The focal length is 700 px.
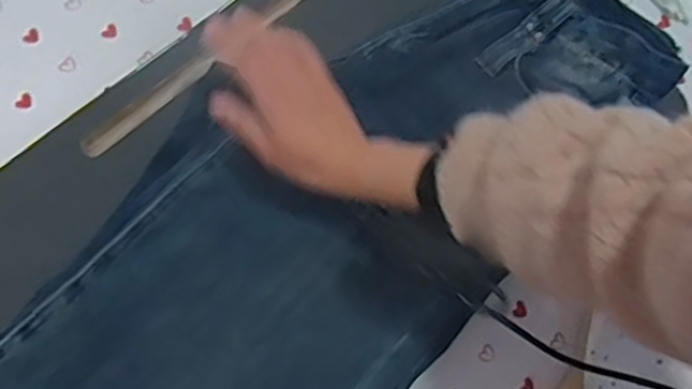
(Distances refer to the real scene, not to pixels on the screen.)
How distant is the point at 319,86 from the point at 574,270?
24.6cm

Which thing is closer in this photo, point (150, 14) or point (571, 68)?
point (571, 68)

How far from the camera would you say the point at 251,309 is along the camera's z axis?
0.560m

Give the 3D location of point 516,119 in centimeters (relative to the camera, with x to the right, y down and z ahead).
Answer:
(10.7, -4.7, 43.0)

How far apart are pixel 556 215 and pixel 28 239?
433 millimetres

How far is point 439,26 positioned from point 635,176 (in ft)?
1.077

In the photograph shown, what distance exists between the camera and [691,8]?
0.704 metres

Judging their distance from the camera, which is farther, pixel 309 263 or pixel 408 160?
pixel 309 263

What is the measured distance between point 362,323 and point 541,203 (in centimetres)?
20.9

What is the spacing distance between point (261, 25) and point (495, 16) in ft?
0.723

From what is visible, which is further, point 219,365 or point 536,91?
point 536,91

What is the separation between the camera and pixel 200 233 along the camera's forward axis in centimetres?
57.1

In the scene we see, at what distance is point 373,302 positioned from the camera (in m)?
0.557

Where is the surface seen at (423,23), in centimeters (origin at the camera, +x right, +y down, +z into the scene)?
(7.2, -15.8, 64.0)

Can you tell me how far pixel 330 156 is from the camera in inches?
20.29

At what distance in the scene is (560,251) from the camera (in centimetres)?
39.8

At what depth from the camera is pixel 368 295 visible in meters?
0.559

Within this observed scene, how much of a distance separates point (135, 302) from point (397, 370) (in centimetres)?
20.6

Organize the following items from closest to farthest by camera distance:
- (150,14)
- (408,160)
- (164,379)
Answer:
1. (408,160)
2. (164,379)
3. (150,14)

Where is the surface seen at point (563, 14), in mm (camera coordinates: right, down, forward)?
(206, -170, 643)

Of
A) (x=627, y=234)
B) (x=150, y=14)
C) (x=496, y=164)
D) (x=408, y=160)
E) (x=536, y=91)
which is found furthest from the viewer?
(x=150, y=14)

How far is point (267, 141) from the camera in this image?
53.0 centimetres

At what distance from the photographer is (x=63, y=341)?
546 millimetres
